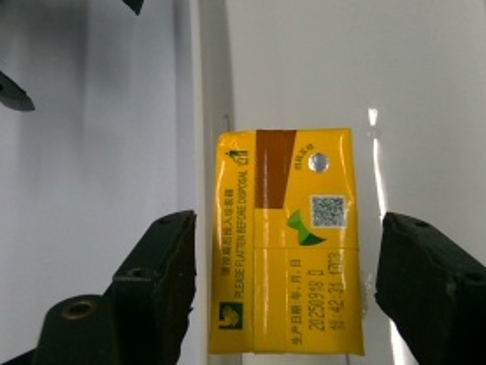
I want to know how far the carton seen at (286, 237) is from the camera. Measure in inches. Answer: 4.2 in
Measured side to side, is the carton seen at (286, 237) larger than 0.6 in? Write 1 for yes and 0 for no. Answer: 1
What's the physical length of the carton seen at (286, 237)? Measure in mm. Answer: 63 mm
